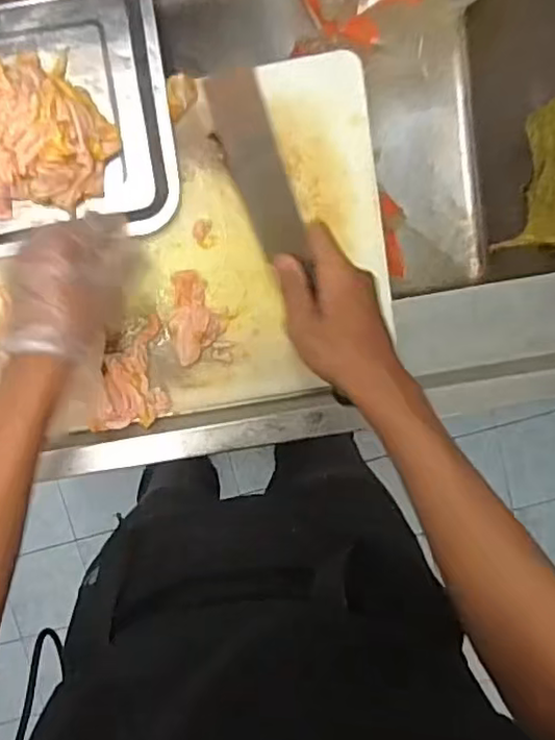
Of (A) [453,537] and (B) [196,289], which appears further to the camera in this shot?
(B) [196,289]

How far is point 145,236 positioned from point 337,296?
0.204 metres

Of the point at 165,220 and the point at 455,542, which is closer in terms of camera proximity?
the point at 455,542

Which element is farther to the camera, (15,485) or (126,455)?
(126,455)

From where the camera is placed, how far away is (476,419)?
1.558m

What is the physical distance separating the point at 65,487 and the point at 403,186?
0.960 meters

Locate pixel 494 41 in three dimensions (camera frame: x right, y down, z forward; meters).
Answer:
(0.250, -0.388, 0.898)

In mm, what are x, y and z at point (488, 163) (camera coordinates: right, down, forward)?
(271, -267, 971)

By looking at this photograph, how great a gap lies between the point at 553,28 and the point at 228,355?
495 mm

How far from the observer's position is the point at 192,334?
0.628 meters

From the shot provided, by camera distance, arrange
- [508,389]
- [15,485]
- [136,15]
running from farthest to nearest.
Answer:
[508,389]
[136,15]
[15,485]

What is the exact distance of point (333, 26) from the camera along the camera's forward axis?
2.984ft

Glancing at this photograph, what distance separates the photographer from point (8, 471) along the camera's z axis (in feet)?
1.375

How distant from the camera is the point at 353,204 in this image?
0.657m

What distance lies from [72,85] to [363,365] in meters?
0.369

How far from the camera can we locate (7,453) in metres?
0.421

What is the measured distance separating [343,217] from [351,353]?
21.4 centimetres

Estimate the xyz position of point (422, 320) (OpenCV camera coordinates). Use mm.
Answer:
(134, -43, 674)

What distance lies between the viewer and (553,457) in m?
1.585

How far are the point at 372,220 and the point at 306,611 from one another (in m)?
0.386

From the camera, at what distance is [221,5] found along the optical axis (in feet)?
3.037

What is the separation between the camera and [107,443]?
24.82 inches

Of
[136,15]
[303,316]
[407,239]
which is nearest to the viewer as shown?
[303,316]
